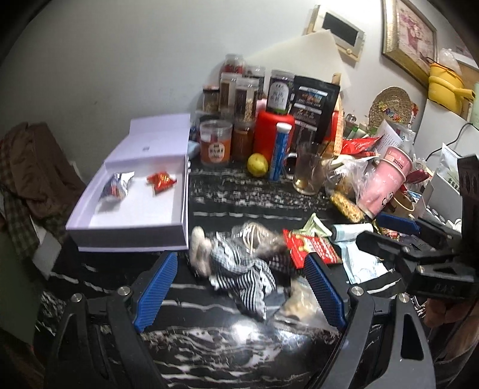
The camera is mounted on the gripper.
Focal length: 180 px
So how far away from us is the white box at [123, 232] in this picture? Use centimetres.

About 23.7 cm.

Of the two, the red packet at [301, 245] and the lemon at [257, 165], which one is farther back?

That's the lemon.

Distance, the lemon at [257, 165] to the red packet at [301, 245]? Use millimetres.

Best guess: 246 mm.

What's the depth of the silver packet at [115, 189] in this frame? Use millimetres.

About 308 mm from the camera.

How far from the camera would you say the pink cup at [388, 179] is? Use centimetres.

The pink cup at [388, 179] sits about 31.1 cm away.

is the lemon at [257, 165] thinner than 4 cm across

No.

